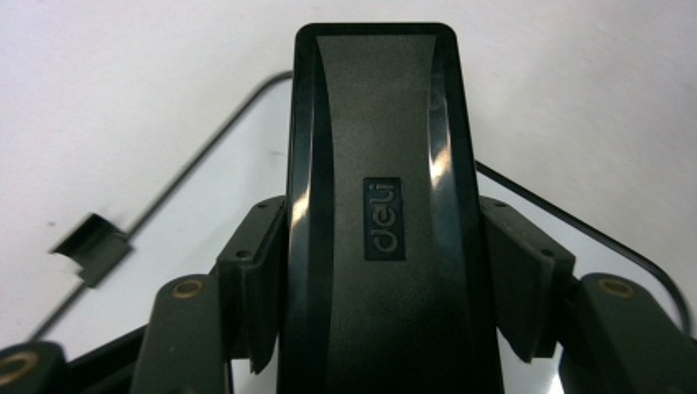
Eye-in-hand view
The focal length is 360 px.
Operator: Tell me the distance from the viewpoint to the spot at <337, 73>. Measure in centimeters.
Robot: 9.4 centimeters
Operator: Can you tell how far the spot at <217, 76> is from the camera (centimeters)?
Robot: 14.4 centimeters
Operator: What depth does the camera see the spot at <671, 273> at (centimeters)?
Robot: 11.6 centimeters
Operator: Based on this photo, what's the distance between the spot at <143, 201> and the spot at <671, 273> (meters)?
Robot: 0.180 meters
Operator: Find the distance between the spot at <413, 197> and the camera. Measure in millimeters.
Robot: 83 millimeters
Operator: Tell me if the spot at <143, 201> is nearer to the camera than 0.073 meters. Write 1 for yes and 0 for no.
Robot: 0
